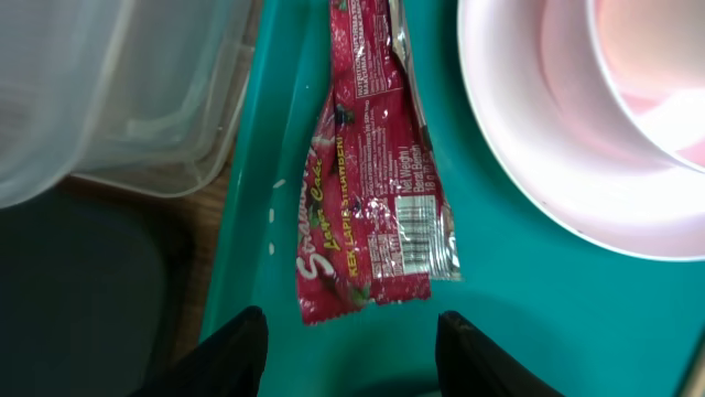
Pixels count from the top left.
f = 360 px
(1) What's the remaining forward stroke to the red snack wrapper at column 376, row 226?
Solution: ~2.2 in
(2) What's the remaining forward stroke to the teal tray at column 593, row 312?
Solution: ~2.2 in
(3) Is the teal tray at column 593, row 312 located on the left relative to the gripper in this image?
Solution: No
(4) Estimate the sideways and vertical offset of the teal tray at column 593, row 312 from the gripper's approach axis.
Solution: Right 4.5 in, down 1.9 in
